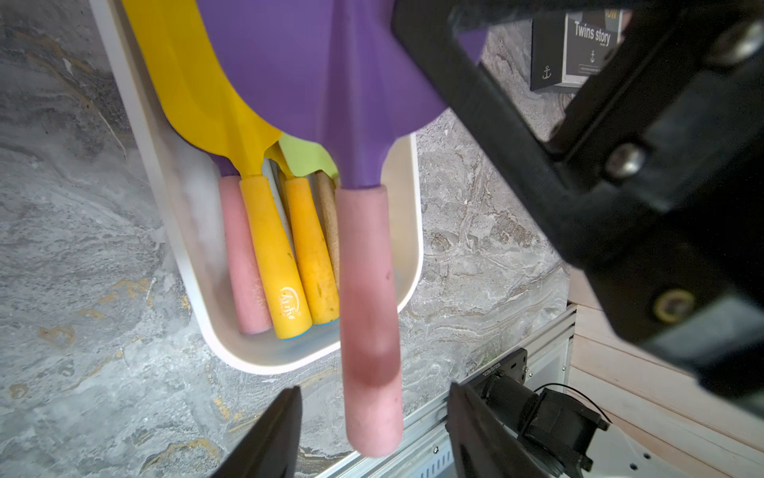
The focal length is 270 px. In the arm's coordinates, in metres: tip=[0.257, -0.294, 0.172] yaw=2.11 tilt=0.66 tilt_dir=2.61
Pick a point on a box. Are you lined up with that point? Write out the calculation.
Box: pixel (255, 363)
Going straight down, the gripper lands at: (375, 396)
Error right in the picture ≈ -0.024 m
Error up in the picture ≈ -0.029 m (as if seen from straight overhead; perspective puts the point's pixel above the landing spot)
Picture right, in the arm's axes = (cos(yaw), sin(yaw)) = (cos(2.11), sin(2.11)) = (-0.513, 0.858)
Picture up, in the arm's axes = (-sin(yaw), cos(yaw)) = (-0.858, -0.513)
Move = error right × picture right + error up × picture up = -0.024 × (-0.513, 0.858) + (-0.029) × (-0.858, -0.513) = (0.037, -0.006) m
New position = tip + move = (0.257, -0.294) + (0.037, -0.006) = (0.294, -0.300) m
Length of the move = √(0.037² + (-0.006)²) = 0.037 m
Lined up (within 0.02 m)? 0.037 ≥ 0.02, so no
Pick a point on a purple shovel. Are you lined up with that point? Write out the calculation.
Purple shovel: pixel (309, 62)
Going straight down, the gripper lands at: (375, 396)
Error right in the picture ≈ -0.022 m
Error up in the picture ≈ 0.095 m
Picture right, in the arm's axes = (cos(yaw), sin(yaw)) = (cos(2.11), sin(2.11)) = (-0.513, 0.858)
Picture up, in the arm's axes = (-sin(yaw), cos(yaw)) = (-0.858, -0.513)
Move = error right × picture right + error up × picture up = -0.022 × (-0.513, 0.858) + 0.095 × (-0.858, -0.513) = (-0.070, -0.068) m
New position = tip + move = (0.257, -0.294) + (-0.070, -0.068) = (0.187, -0.362) m
Length of the move = √((-0.070)² + (-0.068)²) = 0.098 m
Lined up (within 0.02 m)? 0.098 ≥ 0.02, so no
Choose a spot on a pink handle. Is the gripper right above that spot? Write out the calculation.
Pink handle: pixel (363, 269)
Going straight down, the gripper lands at: (375, 396)
Error right in the picture ≈ -0.006 m
Error up in the picture ≈ 0.046 m
Picture right, in the arm's axes = (cos(yaw), sin(yaw)) = (cos(2.11), sin(2.11)) = (-0.513, 0.858)
Picture up, in the arm's axes = (-sin(yaw), cos(yaw)) = (-0.858, -0.513)
Move = error right × picture right + error up × picture up = -0.006 × (-0.513, 0.858) + 0.046 × (-0.858, -0.513) = (-0.036, -0.029) m
New position = tip + move = (0.257, -0.294) + (-0.036, -0.029) = (0.221, -0.323) m
Length of the move = √((-0.036)² + (-0.029)²) = 0.046 m
Lined up (within 0.02 m)? 0.046 ≥ 0.02, so no
